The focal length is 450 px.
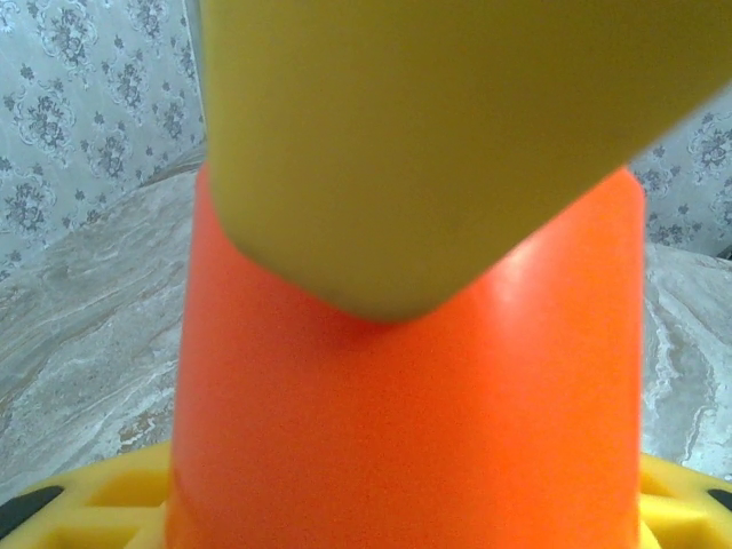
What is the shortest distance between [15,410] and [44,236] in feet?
0.72

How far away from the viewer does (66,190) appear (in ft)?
1.56

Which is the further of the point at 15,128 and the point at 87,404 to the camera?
the point at 15,128

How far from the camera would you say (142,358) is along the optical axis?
1.165 ft

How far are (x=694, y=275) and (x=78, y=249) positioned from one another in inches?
25.60

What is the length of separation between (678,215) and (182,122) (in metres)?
0.67

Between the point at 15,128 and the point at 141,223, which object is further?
the point at 141,223

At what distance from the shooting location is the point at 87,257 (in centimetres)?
44.0

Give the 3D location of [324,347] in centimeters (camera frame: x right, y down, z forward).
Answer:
(-0.5, 0.8, 4.7)

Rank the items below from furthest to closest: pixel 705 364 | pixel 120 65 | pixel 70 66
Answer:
pixel 120 65 > pixel 70 66 > pixel 705 364

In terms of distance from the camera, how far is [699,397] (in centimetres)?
36.3

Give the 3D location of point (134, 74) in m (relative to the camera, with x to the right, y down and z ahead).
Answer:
(-0.280, -0.236, 0.524)

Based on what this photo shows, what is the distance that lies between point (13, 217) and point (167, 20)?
30.4cm

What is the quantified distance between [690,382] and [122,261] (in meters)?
0.53

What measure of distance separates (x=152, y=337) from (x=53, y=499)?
336mm

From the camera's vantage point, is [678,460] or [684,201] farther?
[684,201]

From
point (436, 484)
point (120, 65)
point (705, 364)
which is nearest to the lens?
point (436, 484)

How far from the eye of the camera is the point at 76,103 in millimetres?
462

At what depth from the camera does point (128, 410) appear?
1.053 feet

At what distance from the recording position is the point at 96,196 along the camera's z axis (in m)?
0.52

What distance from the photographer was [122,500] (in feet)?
0.23

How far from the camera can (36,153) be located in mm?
434

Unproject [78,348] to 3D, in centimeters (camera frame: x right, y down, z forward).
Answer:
(-23.6, 5.9, 35.8)
